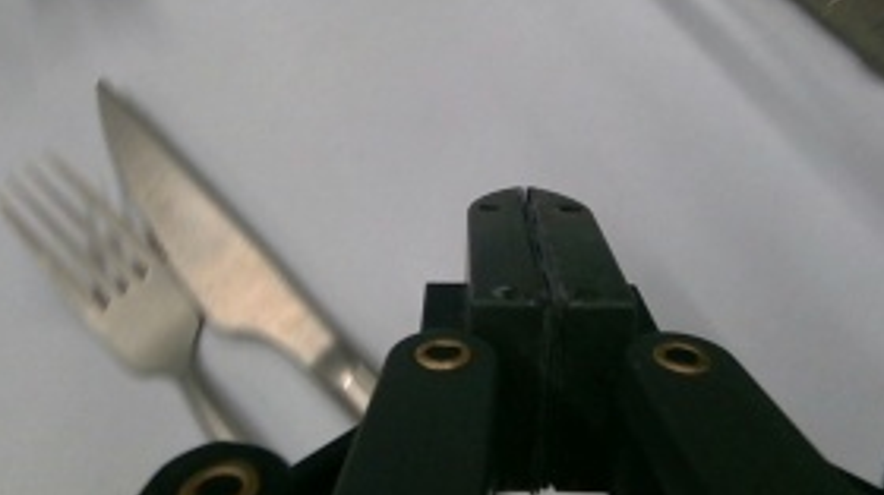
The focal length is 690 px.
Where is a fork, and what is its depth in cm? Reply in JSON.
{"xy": [108, 269], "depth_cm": 18.3}
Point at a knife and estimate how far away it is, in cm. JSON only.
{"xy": [257, 307], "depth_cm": 16.7}
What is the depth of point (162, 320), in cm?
17.2
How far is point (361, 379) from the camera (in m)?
0.153
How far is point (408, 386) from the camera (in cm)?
6.3
